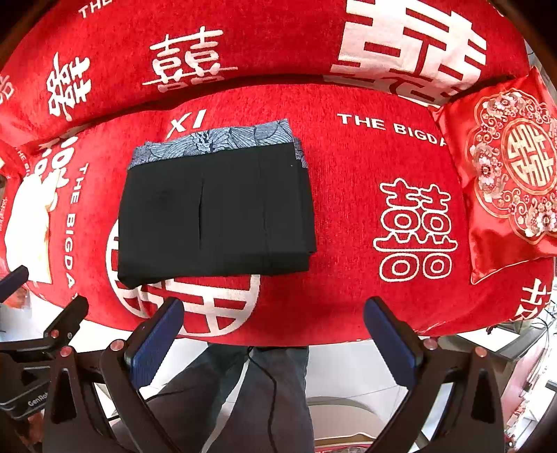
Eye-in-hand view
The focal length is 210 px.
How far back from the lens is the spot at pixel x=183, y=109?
Approximately 37.8 centimeters
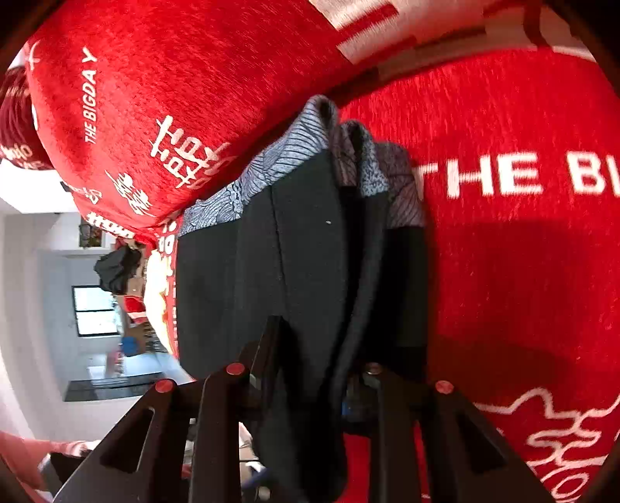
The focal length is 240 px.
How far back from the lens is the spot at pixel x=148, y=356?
Approximately 315.0 centimeters
